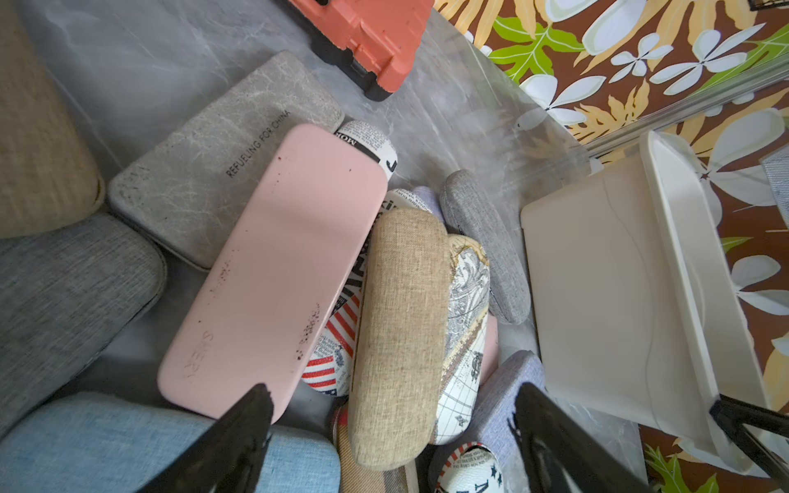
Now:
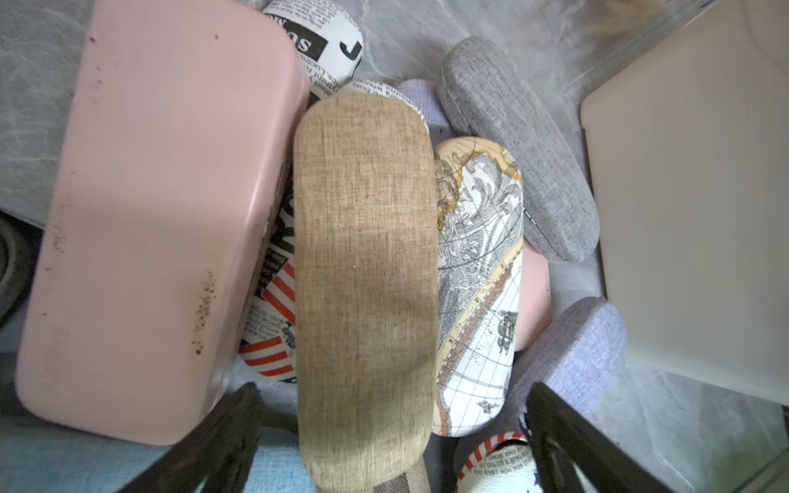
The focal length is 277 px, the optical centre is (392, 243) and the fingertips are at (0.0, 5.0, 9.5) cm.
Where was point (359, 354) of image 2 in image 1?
[403, 367]
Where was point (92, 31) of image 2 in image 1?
[280, 153]
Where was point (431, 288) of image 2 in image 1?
[444, 329]
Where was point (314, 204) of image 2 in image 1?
[388, 270]
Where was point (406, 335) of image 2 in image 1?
[429, 358]
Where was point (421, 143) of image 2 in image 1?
[445, 242]
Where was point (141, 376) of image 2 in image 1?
[256, 373]
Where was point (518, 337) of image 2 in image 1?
[481, 373]
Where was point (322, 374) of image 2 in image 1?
[379, 379]
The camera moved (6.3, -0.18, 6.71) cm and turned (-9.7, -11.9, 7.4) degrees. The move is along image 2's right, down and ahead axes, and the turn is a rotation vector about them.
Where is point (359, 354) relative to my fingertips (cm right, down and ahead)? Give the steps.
In image 1: (403, 367)
Lens distortion: small
Without the rotation = (403, 367) rotated by (9.7, 11.9, -7.4) degrees = (472, 311)
Parallax in x = 472 - 359 = 113 px
Pixels from centre = 472 - 392 = 80 px
Depth = (focal length * move right - pixels from centre * move ahead) / parallax = (277 * 6.3 - 80 * 6.71) / 113 = (1745.1 - 536.8) / 113 = 1208.3 / 113 = 10.7 cm
Right of the camera ~ -1.3 cm
Down from the camera ~ 4.0 cm
From the fingertips = (right, down, depth) - fingertips = (-1.3, 4.0, 10.7) - (0.0, 5.0, 9.5) = (-1.3, -1.0, 1.2) cm
Between the fingers? no
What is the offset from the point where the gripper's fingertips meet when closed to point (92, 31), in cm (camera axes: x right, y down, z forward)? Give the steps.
In image 1: (280, 153)
Lens distortion: small
Without the rotation = (280, 153) rotated by (9.7, 11.9, -7.4) degrees = (324, 118)
Parallax in x = 324 - 92 = 232 px
Pixels from centre = 324 - 392 = -68 px
Depth = (focal length * move right - pixels from centre * move ahead) / parallax = (277 * 6.3 - (-68) * 6.71) / 232 = (1745.1 - (-456.28)) / 232 = 2201.38 / 232 = 9.5 cm
Right of the camera ~ -10.4 cm
Down from the camera ~ -6.9 cm
From the fingertips = (right, down, depth) - fingertips = (-10.4, -6.9, 9.5) - (0.0, 5.0, 9.5) = (-10.4, -11.9, 0.0) cm
Between the fingers? no
